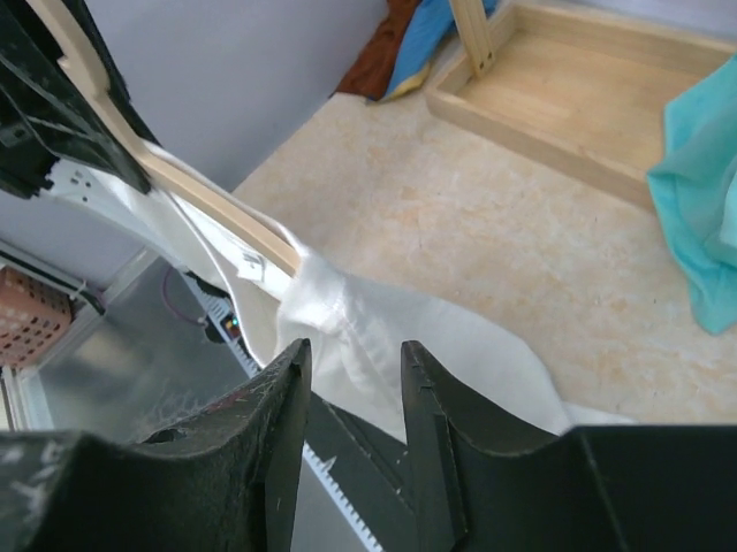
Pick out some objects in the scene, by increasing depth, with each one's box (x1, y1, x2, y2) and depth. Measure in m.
- turquoise cloth: [648, 56, 737, 334]; 0.470 m
- wooden tray: [427, 0, 737, 209]; 0.688 m
- turquoise cloth: [385, 0, 496, 98]; 0.796 m
- brown plastic basket: [0, 267, 71, 368]; 0.825 m

